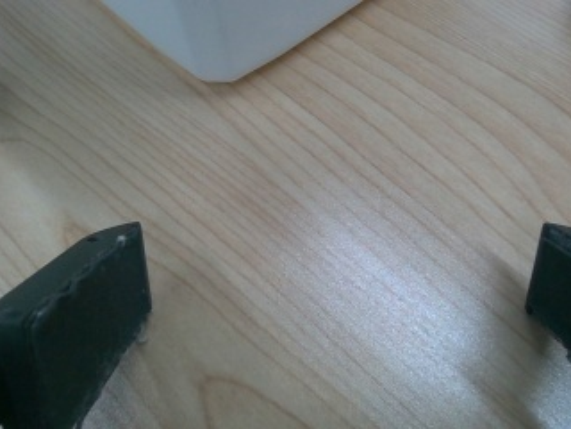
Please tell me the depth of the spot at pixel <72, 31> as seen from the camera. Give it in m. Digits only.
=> 0.146
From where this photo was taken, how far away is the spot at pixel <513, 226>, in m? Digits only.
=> 0.103
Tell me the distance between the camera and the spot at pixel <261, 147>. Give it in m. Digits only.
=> 0.119
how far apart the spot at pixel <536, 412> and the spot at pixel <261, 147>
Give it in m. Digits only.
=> 0.097
